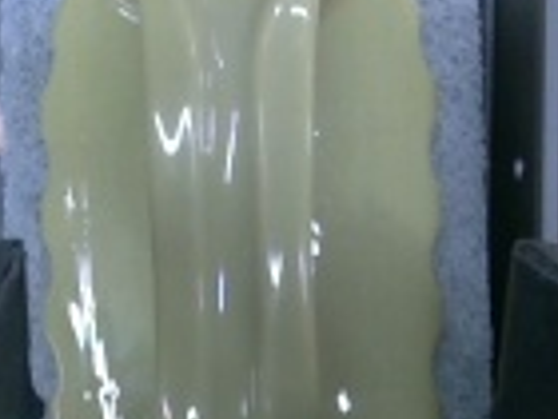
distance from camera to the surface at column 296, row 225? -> around 3.8 inches
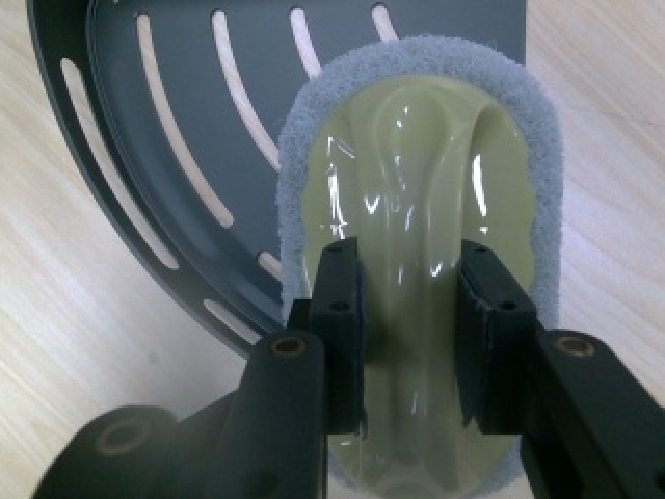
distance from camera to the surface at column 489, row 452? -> around 4.0 inches
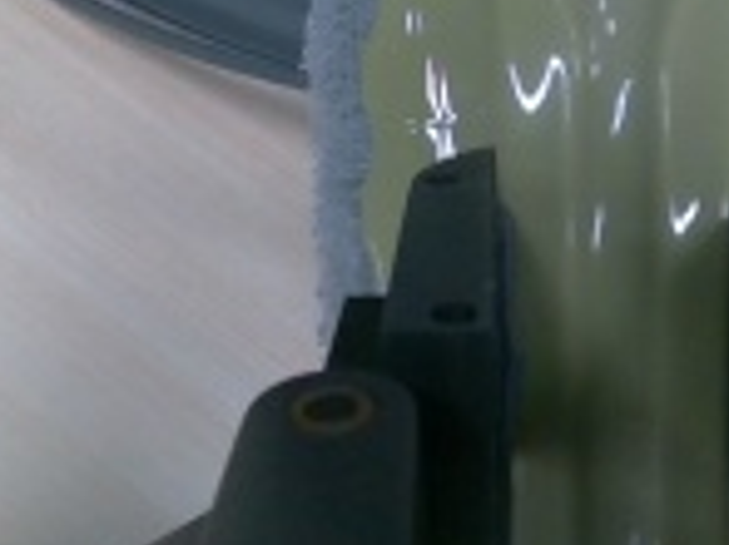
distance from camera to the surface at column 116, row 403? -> around 11.3 inches
